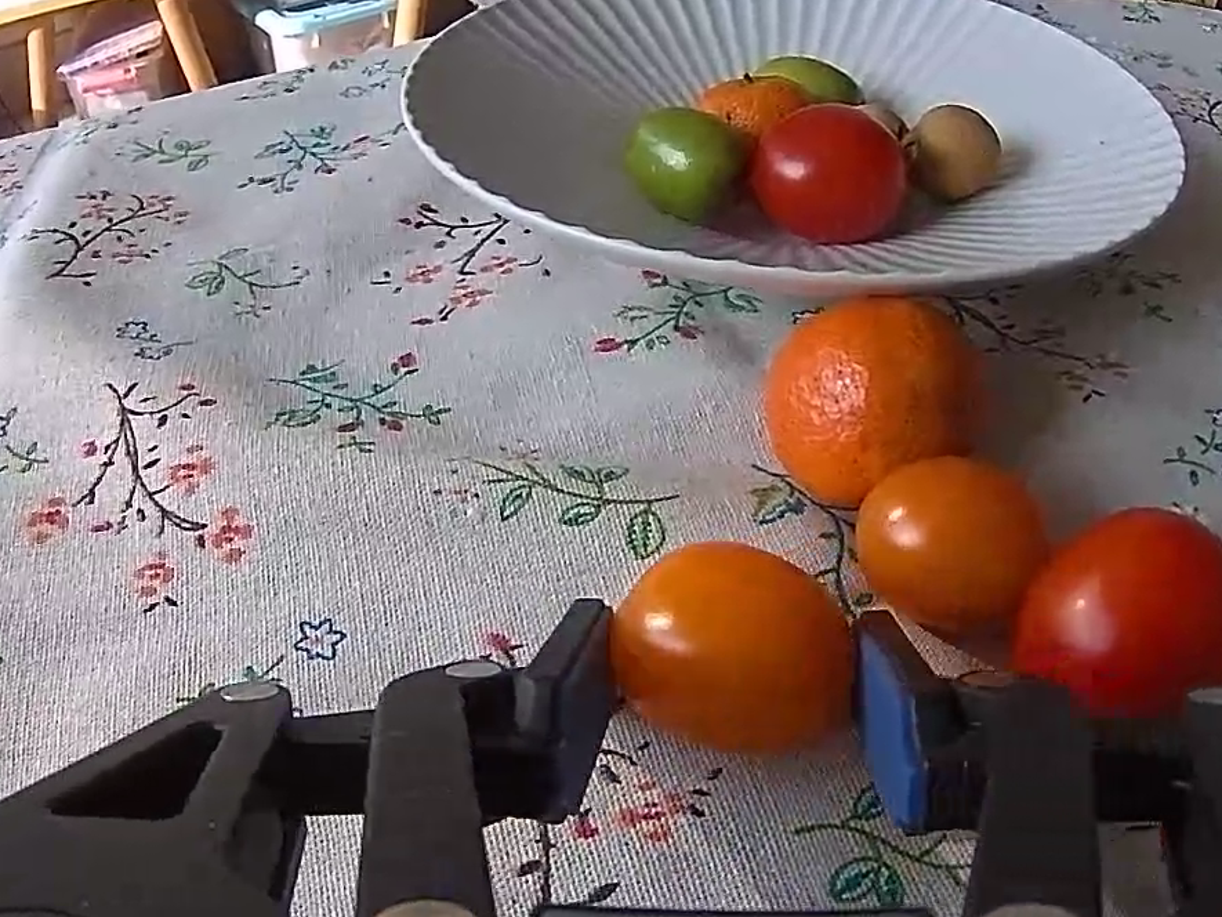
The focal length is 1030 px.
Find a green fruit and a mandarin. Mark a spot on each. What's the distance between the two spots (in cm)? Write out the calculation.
Green fruit: pixel (680, 155), depth ≈ 24.7 cm
Mandarin: pixel (871, 385), depth ≈ 17.8 cm
Difference across the image ≈ 6.7 cm
Depth difference = 24.7 - 17.8 = 6.9 cm
Straight-line distance = √(difference across the image² + depth difference²) = √(6.7² + 6.9²) = 9.6 cm
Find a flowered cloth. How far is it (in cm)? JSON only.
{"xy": [51, 435], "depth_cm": 19.2}
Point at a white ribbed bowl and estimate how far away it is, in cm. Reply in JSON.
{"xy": [526, 98], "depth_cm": 27.7}
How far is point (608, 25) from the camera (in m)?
0.32
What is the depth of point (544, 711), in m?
0.11
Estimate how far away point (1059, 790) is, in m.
0.08
